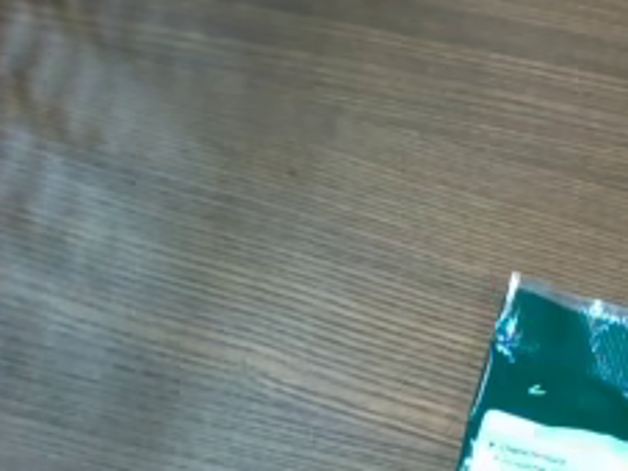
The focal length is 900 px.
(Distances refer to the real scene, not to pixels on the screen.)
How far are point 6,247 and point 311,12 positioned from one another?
131 millimetres

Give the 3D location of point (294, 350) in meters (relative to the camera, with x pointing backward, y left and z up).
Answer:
(-0.298, 0.005, -0.038)

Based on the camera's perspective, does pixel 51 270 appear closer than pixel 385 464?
No

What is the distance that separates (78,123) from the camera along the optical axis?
1.094 ft

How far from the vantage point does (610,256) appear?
291 millimetres

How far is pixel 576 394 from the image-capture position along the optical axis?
27.2 centimetres

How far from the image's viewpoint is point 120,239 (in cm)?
31.9

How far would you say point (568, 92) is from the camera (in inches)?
12.20

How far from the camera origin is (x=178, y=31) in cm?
33.9

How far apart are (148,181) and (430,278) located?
10.2cm

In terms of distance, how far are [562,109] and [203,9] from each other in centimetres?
13.3

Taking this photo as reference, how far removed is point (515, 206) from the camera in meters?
0.301

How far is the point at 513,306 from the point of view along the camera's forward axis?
11.34 inches

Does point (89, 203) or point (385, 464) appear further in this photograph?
point (89, 203)

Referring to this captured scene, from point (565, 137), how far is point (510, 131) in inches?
0.76

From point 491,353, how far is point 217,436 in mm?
91

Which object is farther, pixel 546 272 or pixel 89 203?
pixel 89 203

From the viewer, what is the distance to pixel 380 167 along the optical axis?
1.024ft

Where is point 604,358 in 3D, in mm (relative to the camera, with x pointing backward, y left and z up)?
(-277, -93, -39)

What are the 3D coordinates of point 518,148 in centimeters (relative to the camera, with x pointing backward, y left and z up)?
(-30.7, -7.1, 3.0)

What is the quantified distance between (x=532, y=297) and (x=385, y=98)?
8.8 centimetres
